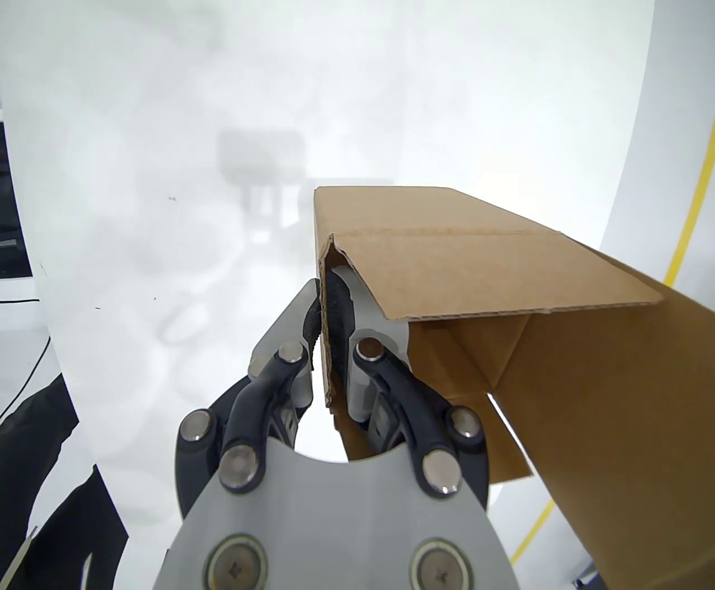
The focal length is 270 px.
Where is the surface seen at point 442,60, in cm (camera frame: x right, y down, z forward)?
(8.1, -18.7, 20.9)

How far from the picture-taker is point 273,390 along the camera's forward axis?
0.064m

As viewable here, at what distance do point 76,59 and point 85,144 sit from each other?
5.9cm

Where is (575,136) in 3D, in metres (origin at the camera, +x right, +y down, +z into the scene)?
(0.230, -0.150, 0.245)

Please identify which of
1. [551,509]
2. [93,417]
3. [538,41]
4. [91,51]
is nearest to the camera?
[91,51]

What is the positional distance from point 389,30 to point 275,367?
261 mm

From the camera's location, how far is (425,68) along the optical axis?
21.0cm

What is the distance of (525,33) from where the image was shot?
21.0cm

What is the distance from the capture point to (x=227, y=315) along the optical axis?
251mm

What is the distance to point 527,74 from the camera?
0.221 meters

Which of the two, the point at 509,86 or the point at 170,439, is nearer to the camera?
the point at 509,86

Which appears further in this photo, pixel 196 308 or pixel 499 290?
pixel 196 308

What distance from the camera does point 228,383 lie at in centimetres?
27.6

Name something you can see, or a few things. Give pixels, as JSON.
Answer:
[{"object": "carton", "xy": [503, 312]}]

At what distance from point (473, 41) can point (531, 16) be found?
63mm

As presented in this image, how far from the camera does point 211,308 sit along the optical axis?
247 millimetres

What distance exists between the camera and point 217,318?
251mm

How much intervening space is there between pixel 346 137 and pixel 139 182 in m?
0.166
